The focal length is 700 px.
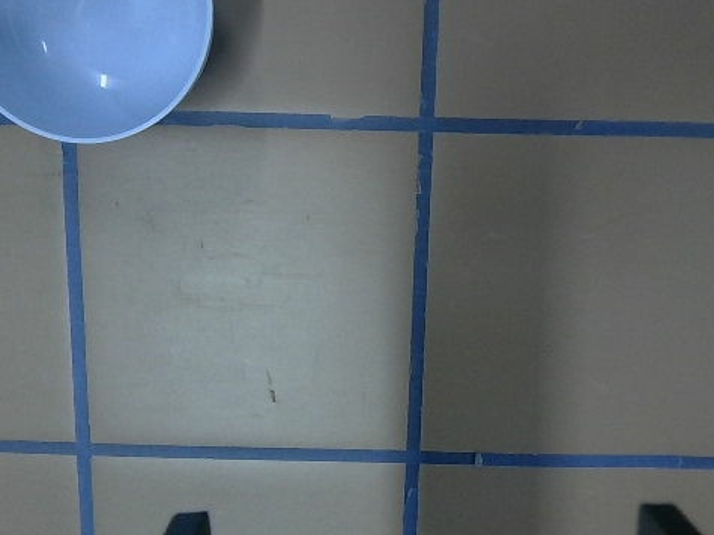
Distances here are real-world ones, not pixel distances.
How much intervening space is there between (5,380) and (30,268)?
0.086 m

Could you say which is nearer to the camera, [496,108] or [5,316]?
[496,108]

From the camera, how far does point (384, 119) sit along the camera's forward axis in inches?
18.28

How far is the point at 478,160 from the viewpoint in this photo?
1.536ft

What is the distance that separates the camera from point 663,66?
0.455m

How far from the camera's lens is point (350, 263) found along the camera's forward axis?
1.582 ft

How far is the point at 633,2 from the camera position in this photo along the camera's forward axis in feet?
1.471

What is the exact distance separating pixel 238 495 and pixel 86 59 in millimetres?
320

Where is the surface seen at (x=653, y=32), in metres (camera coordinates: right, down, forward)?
(0.192, -0.153, 0.451)

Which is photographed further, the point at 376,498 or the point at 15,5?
the point at 376,498

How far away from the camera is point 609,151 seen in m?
0.466

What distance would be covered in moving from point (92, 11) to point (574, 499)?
473mm

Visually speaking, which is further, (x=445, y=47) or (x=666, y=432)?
(x=666, y=432)

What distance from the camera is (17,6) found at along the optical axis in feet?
1.407

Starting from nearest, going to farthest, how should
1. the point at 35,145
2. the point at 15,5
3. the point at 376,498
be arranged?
the point at 15,5, the point at 35,145, the point at 376,498

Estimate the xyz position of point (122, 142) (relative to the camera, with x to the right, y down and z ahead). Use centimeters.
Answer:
(-15.7, -8.4, 46.9)

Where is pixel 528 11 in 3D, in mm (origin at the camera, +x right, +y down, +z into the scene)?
(111, -165, 450)

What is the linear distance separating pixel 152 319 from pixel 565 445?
0.310m

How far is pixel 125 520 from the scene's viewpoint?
51.9cm

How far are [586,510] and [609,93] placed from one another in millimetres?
299

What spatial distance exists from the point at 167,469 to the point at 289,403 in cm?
10.4

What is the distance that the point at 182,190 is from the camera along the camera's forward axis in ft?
1.557

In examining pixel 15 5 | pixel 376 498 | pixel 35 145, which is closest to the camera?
pixel 15 5
